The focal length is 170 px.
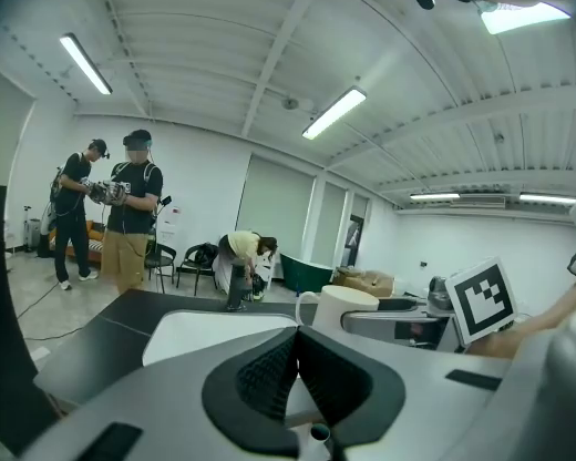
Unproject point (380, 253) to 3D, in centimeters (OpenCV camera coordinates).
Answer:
(281.0, 65.6, 464.6)

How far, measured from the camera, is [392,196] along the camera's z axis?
4476 millimetres

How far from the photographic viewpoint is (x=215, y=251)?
7.965ft

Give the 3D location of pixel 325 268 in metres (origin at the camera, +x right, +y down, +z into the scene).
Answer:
(0.738, 0.755, 3.207)

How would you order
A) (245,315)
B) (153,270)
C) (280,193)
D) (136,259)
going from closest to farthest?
(245,315) → (136,259) → (153,270) → (280,193)

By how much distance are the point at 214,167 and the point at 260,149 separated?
1.011 m

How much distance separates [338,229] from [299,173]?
1.703m

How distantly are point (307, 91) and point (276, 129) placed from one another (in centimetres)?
109.9

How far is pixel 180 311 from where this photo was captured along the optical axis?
44.4cm

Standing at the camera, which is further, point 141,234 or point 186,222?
point 186,222

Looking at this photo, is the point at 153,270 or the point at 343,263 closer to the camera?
the point at 153,270

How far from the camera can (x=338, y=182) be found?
4069mm

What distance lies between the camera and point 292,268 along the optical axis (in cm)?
298.0

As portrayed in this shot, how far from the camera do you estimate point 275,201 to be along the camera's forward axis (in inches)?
139.44

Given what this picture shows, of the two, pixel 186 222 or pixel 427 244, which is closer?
pixel 186 222

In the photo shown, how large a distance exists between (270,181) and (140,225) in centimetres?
271.4

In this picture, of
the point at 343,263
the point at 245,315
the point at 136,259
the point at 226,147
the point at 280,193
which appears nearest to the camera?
the point at 245,315

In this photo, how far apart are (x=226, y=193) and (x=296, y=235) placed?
172.8 cm

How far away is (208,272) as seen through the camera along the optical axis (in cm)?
300.2

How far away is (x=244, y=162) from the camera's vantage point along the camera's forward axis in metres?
3.172

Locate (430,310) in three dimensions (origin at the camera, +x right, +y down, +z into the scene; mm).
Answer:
(155, 84, 135)

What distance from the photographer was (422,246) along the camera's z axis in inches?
158.72

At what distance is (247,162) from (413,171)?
11.260 ft
